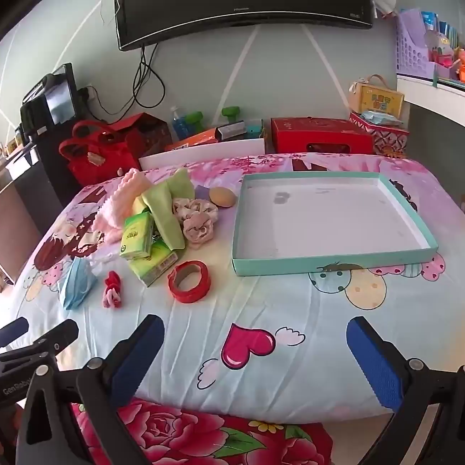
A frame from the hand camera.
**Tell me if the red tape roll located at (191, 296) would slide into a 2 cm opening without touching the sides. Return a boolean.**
False

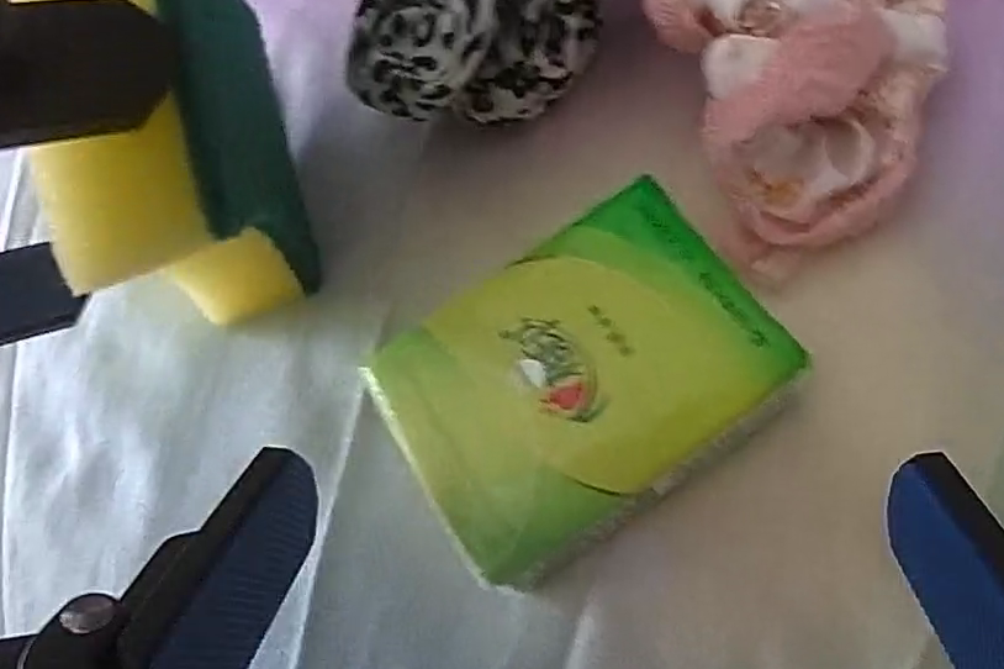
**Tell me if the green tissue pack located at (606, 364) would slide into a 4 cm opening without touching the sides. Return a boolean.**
False

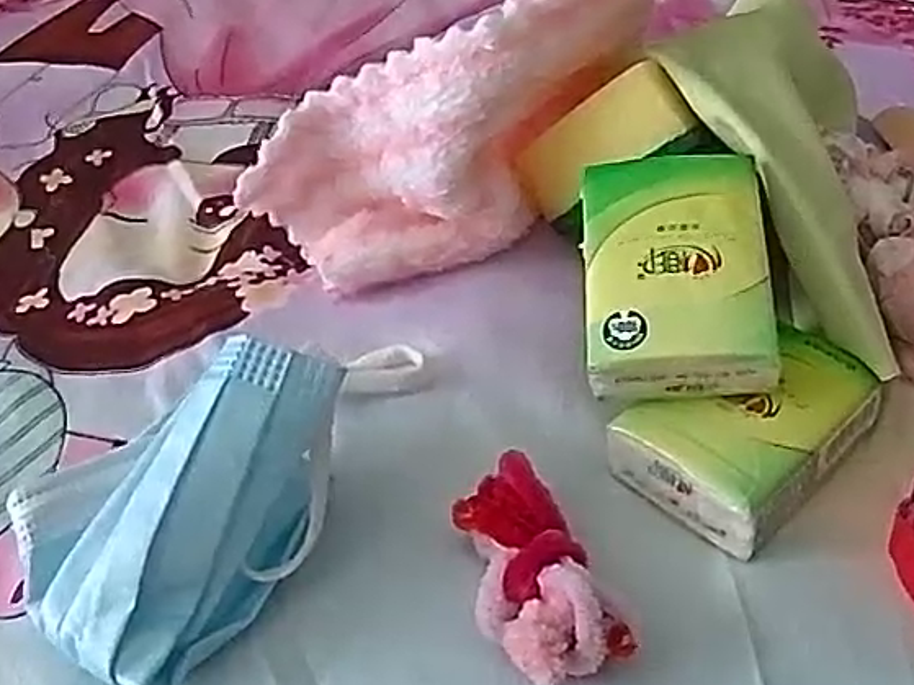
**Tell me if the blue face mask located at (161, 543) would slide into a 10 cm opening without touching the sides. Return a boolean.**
True

